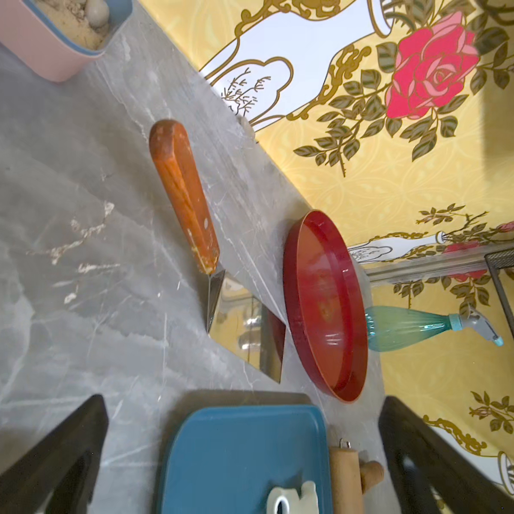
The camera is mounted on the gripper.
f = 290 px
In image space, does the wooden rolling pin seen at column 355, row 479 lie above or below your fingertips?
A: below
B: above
A
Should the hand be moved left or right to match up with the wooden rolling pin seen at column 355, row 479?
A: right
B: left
A
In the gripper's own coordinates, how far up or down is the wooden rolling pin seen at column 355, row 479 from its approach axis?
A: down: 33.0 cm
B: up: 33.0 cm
A
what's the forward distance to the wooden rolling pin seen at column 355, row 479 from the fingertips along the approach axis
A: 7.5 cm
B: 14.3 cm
B
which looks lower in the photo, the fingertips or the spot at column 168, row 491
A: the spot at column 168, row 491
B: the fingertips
A
